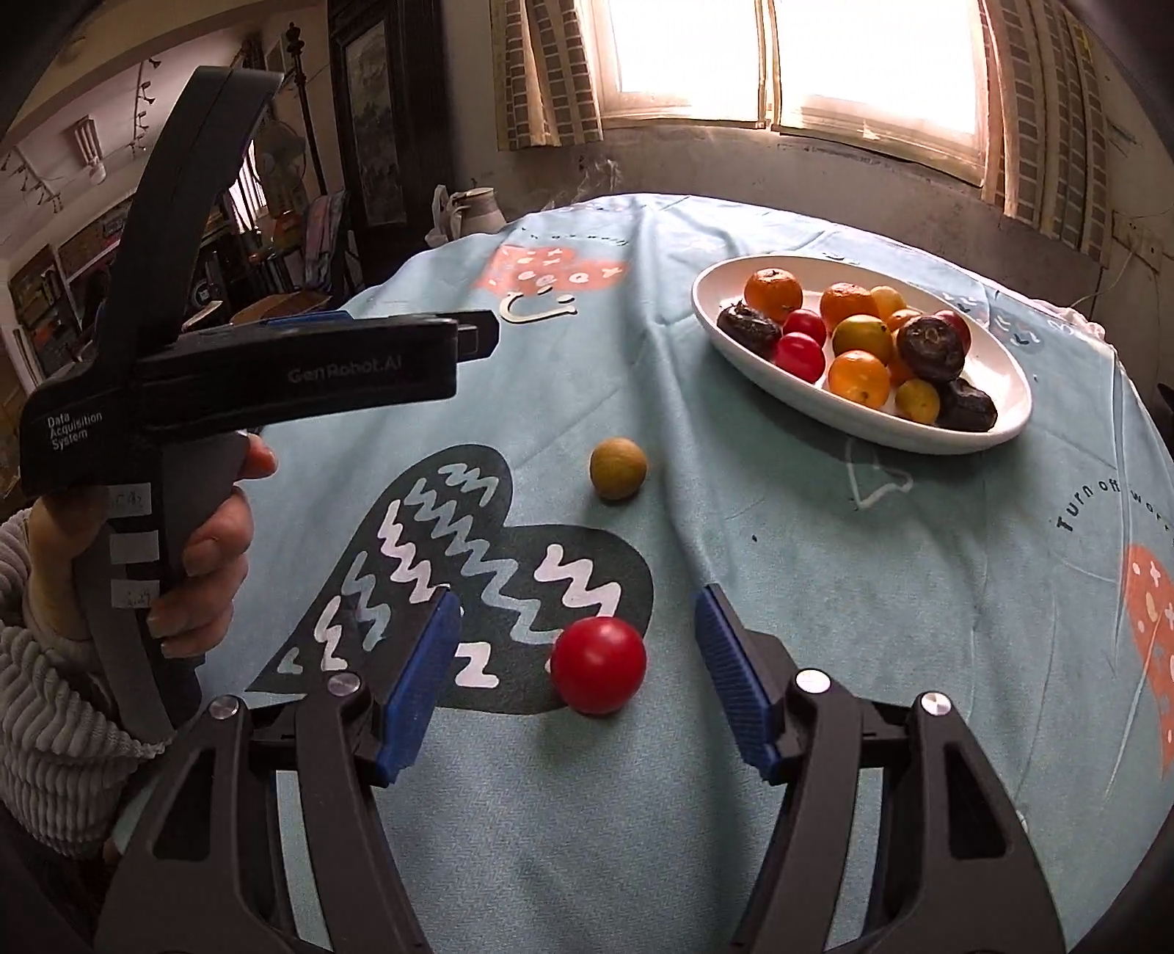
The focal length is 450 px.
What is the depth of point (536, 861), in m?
0.095
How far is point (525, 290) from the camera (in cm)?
37.7
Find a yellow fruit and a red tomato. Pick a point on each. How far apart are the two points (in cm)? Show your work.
Yellow fruit: pixel (617, 461), depth: about 19.5 cm
Red tomato: pixel (596, 657), depth: about 12.2 cm
Offset in the image plane: about 6.0 cm
Depth offset = 19.5 - 12.2 = 7.3 cm
Total distance = sqrt(offset in the image plane^2 + depth offset^2) = sqrt(6.0^2 + 7.3^2) = 9.4 cm
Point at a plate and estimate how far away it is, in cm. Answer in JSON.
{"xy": [805, 395], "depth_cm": 19.2}
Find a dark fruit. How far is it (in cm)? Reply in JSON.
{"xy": [931, 349], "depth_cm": 18.5}
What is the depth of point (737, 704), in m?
0.084
